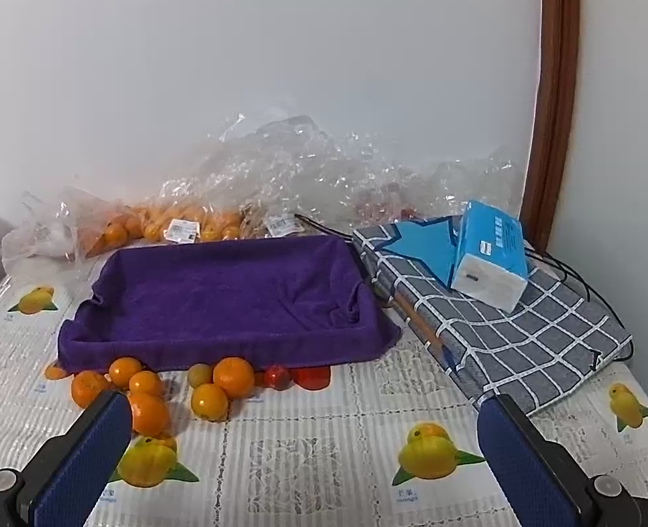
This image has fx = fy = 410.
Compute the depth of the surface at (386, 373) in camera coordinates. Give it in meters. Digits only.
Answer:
0.408
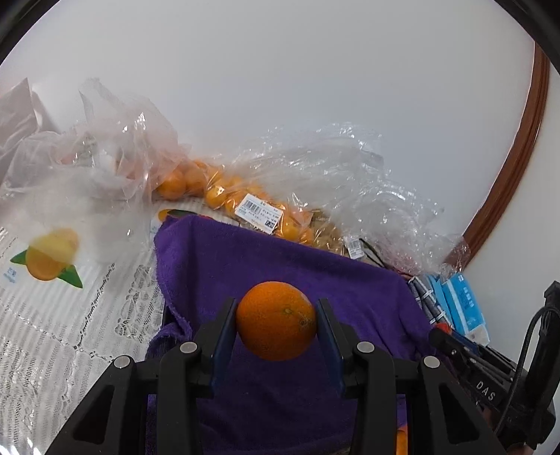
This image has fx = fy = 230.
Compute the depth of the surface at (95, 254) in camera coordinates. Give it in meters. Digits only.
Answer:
0.158
